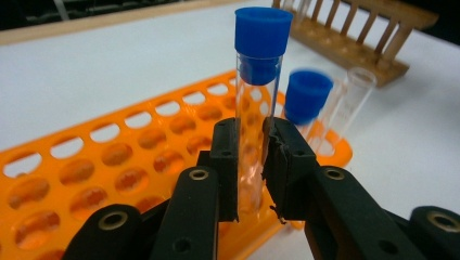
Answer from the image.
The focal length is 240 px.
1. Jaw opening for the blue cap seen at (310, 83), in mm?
approximately 14 mm
